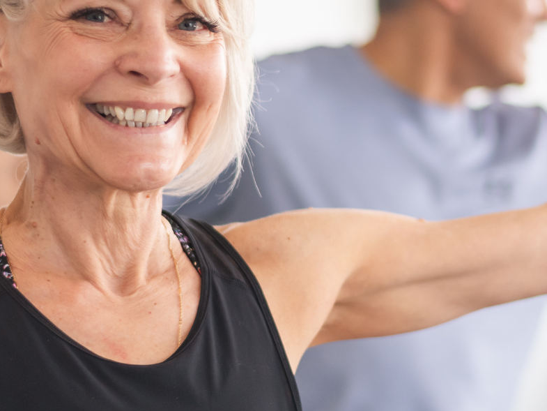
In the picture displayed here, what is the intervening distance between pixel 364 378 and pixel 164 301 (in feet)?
2.03

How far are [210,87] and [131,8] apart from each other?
97 millimetres

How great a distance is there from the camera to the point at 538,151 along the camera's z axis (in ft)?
6.23

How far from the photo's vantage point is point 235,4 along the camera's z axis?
3.54 ft

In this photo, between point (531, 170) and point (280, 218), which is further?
point (531, 170)

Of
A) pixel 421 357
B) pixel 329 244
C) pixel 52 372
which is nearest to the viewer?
pixel 52 372

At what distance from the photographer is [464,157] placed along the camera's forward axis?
1.84m

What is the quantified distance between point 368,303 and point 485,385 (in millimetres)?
602

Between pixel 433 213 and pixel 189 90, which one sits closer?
pixel 189 90

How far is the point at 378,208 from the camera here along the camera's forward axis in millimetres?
1735

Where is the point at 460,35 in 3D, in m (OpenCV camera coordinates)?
(0.29, -0.26, 1.92)

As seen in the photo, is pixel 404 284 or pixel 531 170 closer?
pixel 404 284

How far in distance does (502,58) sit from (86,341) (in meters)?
1.09

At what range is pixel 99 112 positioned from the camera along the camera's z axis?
3.43 feet

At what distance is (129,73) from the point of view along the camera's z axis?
3.38ft

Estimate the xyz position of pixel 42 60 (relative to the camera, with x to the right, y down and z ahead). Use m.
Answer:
(-0.19, -0.12, 1.04)

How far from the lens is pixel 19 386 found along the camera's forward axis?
98cm

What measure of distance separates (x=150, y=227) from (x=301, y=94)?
0.68 meters

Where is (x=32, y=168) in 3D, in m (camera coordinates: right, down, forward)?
(-0.21, -0.03, 1.11)

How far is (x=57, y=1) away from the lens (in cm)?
103

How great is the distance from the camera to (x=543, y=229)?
4.17ft

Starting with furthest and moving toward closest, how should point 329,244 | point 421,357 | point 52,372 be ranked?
point 421,357, point 329,244, point 52,372

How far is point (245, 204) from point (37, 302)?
0.68m
